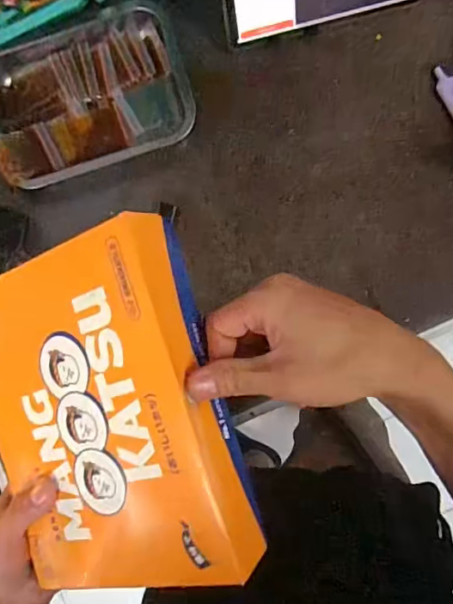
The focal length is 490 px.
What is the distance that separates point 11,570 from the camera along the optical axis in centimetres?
34.5

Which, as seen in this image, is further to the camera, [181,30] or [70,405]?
[181,30]

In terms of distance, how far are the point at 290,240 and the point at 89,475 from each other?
430mm

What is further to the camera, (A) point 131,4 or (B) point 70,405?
(A) point 131,4

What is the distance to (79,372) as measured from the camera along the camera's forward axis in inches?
11.80

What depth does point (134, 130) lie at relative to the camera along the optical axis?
66.8 centimetres

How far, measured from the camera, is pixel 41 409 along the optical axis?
321 mm

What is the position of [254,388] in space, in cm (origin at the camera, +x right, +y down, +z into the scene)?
(1.6, 5.1, 28.6)

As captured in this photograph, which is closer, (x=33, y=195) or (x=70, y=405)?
(x=70, y=405)

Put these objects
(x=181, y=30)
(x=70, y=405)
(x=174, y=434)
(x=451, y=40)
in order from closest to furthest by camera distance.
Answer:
(x=174, y=434) → (x=70, y=405) → (x=181, y=30) → (x=451, y=40)

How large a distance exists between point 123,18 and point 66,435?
57.1 cm

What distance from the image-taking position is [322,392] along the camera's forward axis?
280 mm

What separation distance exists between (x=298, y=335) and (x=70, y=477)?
17.5 centimetres

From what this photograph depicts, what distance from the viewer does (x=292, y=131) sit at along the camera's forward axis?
651 millimetres

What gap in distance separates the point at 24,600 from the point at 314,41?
0.694 metres

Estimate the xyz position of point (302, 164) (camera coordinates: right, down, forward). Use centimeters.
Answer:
(9.7, -17.6, 64.8)

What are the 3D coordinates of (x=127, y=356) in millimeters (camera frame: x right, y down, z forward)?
(-57, 32, 282)

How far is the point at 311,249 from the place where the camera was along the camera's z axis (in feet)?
2.135

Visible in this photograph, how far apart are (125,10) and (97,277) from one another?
0.523 metres

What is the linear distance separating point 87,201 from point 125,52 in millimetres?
199

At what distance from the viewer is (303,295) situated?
0.943 feet

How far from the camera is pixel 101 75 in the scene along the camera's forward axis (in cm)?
65.6

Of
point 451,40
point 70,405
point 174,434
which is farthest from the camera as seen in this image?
point 451,40
